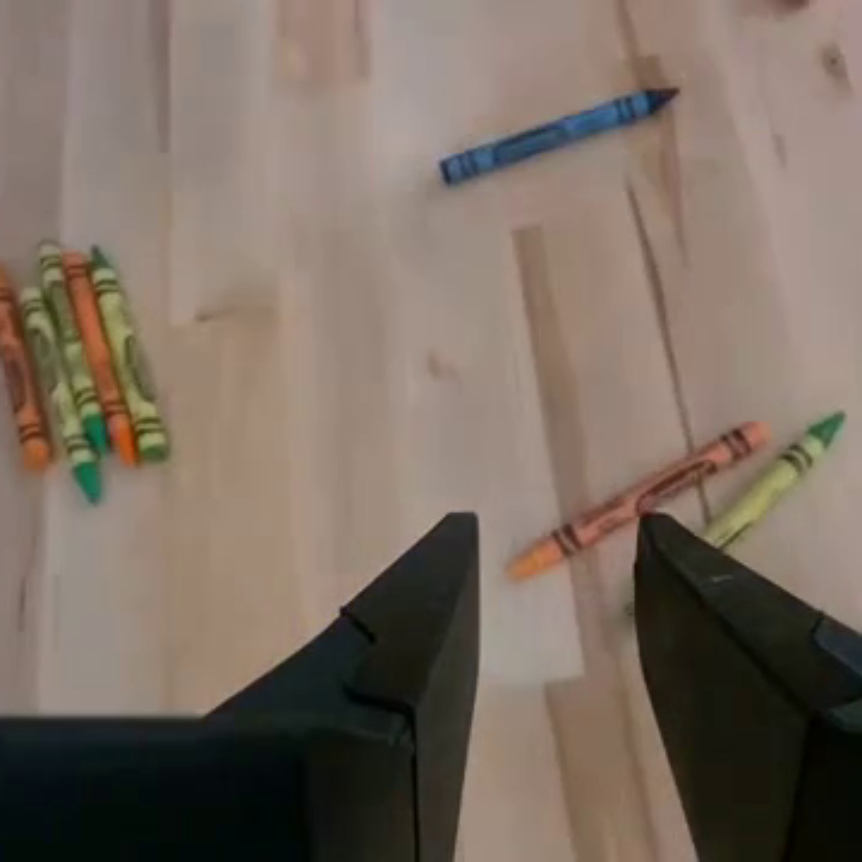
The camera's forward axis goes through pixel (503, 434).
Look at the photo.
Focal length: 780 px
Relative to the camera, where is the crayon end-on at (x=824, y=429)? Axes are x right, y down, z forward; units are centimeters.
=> [10.1, 0.1, 24.1]
